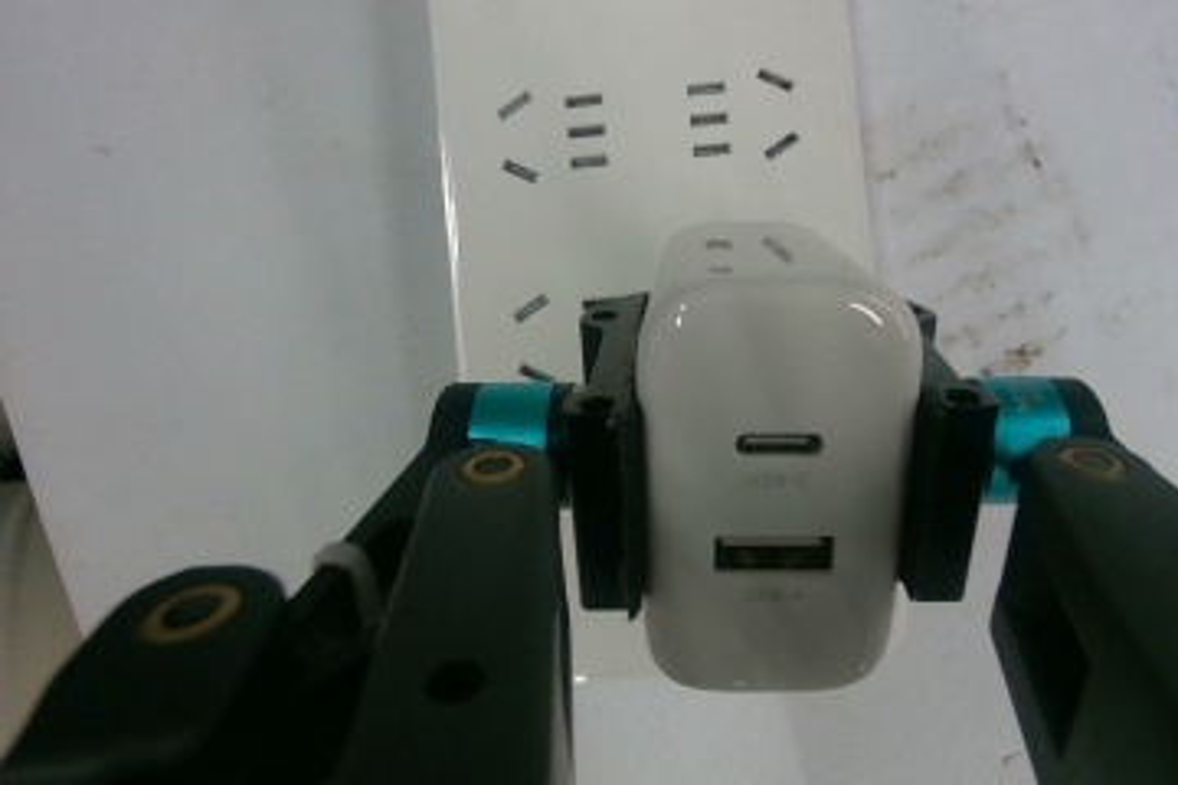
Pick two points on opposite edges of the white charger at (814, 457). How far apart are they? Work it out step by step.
Actual size ≈ 3.2 cm
Edge pixels: (649, 457), (908, 457)
Size in pixels = 908 - 649 = 259 px
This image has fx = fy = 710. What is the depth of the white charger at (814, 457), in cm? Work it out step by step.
Distance = focal length * actual size / size in pixels = 710 * 3.2 / 259 = 8.8 cm
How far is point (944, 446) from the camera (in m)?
0.084
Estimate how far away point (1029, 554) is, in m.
0.075
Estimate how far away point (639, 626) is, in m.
0.139
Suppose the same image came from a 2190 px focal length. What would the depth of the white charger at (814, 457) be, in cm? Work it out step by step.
Distance = focal length * actual size / size in pixels = 2190 * 3.2 / 259 = 27.1 cm
